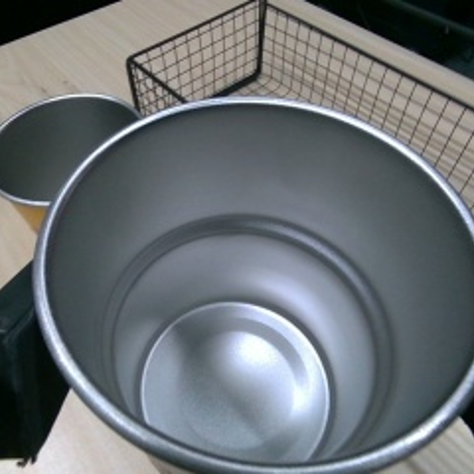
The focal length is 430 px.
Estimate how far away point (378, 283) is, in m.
0.096
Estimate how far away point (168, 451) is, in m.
0.052
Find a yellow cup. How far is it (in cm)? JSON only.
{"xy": [40, 143], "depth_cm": 25.4}
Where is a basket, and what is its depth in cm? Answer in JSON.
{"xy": [364, 89], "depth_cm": 41.4}
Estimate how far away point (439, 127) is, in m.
0.384
